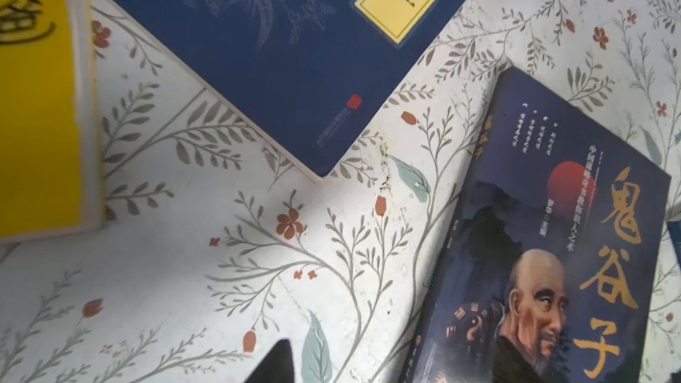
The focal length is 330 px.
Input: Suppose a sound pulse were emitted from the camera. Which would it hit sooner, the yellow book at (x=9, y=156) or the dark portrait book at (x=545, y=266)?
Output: the yellow book
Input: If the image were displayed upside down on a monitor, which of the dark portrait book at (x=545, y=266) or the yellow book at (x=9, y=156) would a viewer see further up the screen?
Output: the dark portrait book
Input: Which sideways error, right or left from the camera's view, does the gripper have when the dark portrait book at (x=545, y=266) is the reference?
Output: left
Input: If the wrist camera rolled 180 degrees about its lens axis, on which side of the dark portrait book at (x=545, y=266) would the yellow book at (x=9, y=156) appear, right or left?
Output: right
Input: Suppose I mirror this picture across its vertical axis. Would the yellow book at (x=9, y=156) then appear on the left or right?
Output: right
